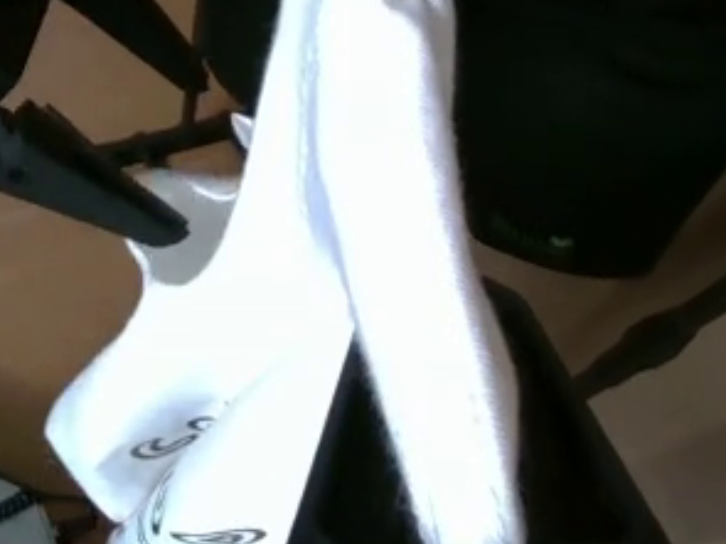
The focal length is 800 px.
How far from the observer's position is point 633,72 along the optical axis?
24.33 inches

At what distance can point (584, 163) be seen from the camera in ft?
2.228

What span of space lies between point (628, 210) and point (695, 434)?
33.7 centimetres

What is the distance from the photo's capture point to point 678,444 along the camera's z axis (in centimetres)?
90.2

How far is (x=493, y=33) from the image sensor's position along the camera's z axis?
64.9 cm

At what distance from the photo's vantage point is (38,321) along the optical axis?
3.807 feet

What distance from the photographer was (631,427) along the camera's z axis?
0.964 meters

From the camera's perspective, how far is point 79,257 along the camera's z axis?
1.217 metres

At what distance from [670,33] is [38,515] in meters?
0.779

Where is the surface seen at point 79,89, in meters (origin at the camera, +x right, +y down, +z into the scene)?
(-0.457, -0.293, 1.317)

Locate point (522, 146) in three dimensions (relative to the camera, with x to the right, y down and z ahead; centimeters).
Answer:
(14.3, -11.0, 70.7)

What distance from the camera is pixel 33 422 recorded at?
3.614 feet

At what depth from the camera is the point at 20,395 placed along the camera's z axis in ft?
3.647

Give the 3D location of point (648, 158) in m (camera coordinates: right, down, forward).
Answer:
(0.233, -0.091, 0.645)
